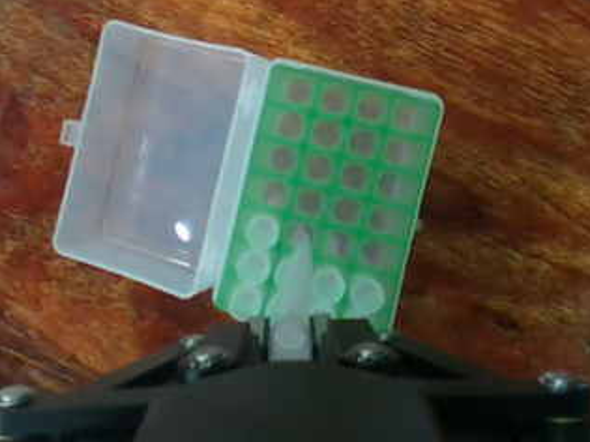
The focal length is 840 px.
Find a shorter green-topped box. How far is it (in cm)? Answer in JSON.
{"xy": [246, 152], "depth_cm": 41.0}
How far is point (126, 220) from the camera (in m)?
0.49
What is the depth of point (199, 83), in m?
0.48
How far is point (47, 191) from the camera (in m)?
0.54
